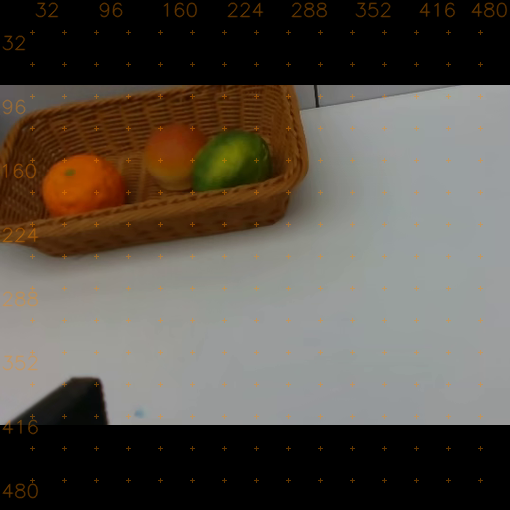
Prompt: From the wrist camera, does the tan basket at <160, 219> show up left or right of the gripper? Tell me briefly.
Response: That's left.

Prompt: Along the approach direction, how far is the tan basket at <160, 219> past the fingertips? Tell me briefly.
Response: Around 35.9 centimetres forward.

